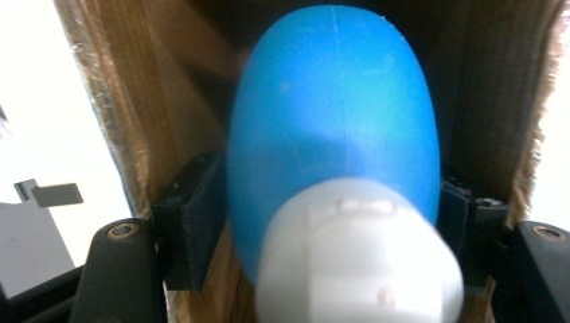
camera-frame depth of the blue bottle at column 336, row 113 approximately 0.067 m
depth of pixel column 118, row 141 approximately 0.067 m
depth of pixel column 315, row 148 approximately 0.067 m
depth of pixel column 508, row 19 approximately 0.072 m
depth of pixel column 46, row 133 approximately 0.260 m
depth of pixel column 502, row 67 approximately 0.074 m
